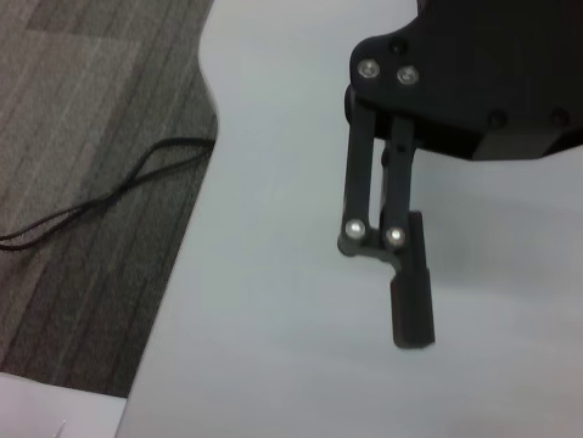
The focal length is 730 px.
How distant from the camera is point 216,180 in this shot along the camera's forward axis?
307 mm

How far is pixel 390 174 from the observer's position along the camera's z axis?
0.18m

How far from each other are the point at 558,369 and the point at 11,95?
4.386ft

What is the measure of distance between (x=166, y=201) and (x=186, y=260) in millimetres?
968

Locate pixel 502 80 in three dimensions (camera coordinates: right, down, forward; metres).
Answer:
(0.051, -0.034, 0.177)

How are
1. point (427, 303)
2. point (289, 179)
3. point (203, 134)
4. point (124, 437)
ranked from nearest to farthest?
point (427, 303) < point (124, 437) < point (289, 179) < point (203, 134)

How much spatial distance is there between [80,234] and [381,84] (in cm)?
110.8

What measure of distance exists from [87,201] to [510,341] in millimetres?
1082

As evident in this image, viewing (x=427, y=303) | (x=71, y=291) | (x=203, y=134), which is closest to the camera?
(x=427, y=303)

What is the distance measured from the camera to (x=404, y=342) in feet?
0.57

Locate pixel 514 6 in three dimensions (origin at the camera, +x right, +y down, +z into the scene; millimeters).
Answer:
(55, -53, 181)

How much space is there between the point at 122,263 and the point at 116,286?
4.1 centimetres

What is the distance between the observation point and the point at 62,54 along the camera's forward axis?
4.755 ft

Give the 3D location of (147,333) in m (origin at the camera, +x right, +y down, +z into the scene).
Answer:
(-0.212, 0.170, 1.107)

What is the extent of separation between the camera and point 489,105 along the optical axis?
6.94 inches

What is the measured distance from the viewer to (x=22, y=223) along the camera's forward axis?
1.25 m

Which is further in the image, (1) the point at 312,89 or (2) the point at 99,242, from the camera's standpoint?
(2) the point at 99,242

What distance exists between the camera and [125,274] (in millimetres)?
1170

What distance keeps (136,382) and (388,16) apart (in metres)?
0.20

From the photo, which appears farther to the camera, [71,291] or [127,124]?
[127,124]

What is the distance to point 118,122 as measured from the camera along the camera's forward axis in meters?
1.35

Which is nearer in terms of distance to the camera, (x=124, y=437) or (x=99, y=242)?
(x=124, y=437)

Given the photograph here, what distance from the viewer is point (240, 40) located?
0.35m
